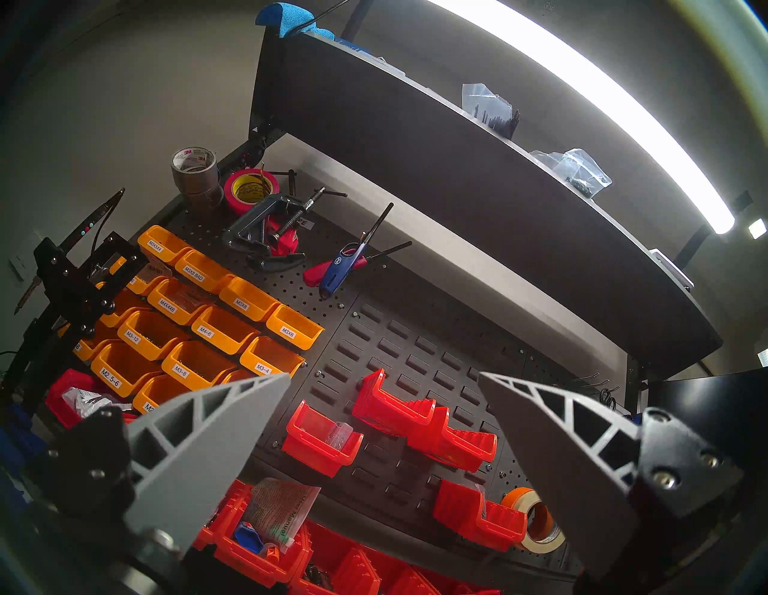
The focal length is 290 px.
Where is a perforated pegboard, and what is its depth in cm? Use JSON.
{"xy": [398, 325], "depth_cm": 67.3}
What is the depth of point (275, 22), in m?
0.496
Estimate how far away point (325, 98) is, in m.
0.653
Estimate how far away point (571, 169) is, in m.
0.565
